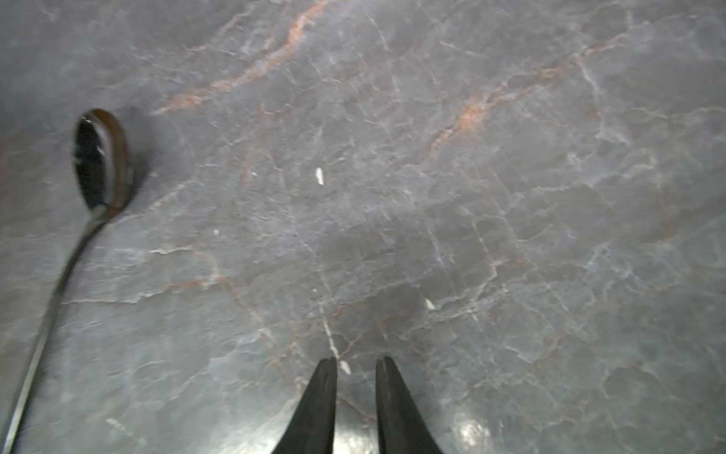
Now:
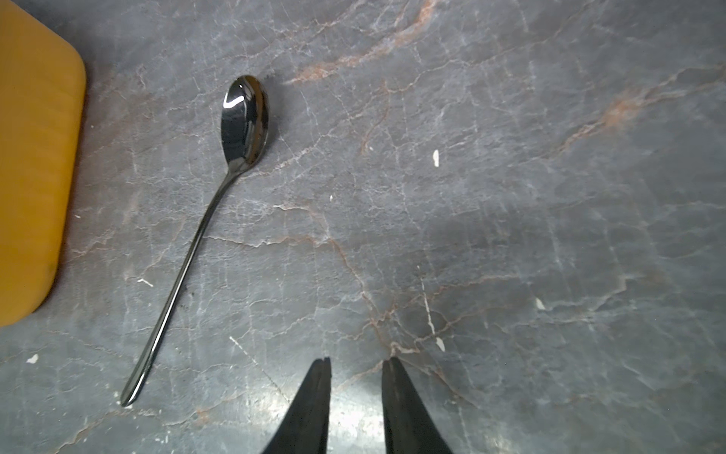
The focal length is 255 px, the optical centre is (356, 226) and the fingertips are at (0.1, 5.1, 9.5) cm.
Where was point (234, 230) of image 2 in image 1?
[105, 288]
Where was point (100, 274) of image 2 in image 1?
out of view
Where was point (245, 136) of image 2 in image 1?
[103, 176]
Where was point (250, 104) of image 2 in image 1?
[104, 140]
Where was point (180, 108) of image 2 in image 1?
[23, 152]
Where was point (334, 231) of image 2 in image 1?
[223, 268]
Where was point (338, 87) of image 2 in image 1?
[213, 113]
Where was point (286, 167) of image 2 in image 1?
[163, 205]
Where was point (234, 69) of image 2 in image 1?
[91, 101]
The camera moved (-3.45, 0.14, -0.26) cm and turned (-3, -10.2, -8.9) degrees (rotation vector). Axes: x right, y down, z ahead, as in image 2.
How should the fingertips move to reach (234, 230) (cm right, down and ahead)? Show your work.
Match in image 1: (105, 288)
Lens distortion: small
Corrected for the turn = (105, 288) rotated by (3, 10.2, 8.9) degrees = (179, 236)
Parallax in x = 179 − 234 = -55 px
Pixels from centre = 179 − 356 = -177 px
Depth = (focal length × move right − pixels from centre × move ahead) ÷ parallax = (255 × (-3.45) − (-177) × (-0.26)) ÷ (-55) = (-879.75 − 46.02) ÷ (-55) = -925.77 ÷ (-55) = 16.8 cm
Right of the camera = (x − centre x) × depth ÷ focal length = (234 − 356) × 16.8 ÷ 255 = -8.0 cm
Down from the camera = (y − centre y) × depth ÷ focal length = (230 − 226) × 16.8 ÷ 255 = 0.3 cm
Offset = (right, down, depth) − fingertips = (-8.0, 0.3, 16.8) − (0.1, 5.1, 9.5) = (-8.1, -4.8, 7.3) cm
If I closed now, would that point be between the fingertips? no
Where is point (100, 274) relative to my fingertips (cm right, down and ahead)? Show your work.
Match in image 1: out of view, so can't triangulate
Depth by eye ≈ 18.9 cm
Right of the camera ≈ -19.1 cm
Down from the camera ≈ 3.3 cm
Offset = (right, down, depth) − fingertips = (-19.1, 3.3, 18.9) − (0.1, 5.1, 9.5) = (-19.2, -1.8, 9.4) cm
If I closed now, would that point be between the fingertips? no
